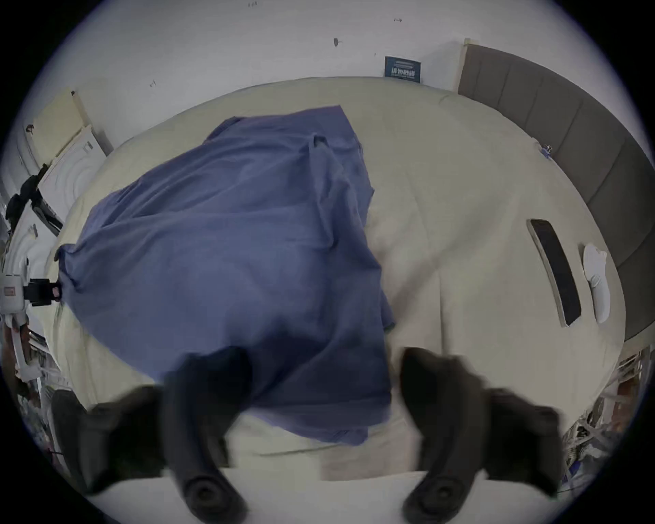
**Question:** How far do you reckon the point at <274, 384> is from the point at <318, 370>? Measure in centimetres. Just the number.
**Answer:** 3.8

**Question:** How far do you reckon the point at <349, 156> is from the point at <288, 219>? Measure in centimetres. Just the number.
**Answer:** 12.5

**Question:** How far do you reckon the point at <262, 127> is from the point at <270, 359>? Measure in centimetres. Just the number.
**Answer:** 37.9

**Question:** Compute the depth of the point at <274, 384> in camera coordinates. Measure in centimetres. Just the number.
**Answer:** 13.1

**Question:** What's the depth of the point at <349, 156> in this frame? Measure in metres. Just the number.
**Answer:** 0.236

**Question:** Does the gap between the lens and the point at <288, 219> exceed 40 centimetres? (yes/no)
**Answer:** no

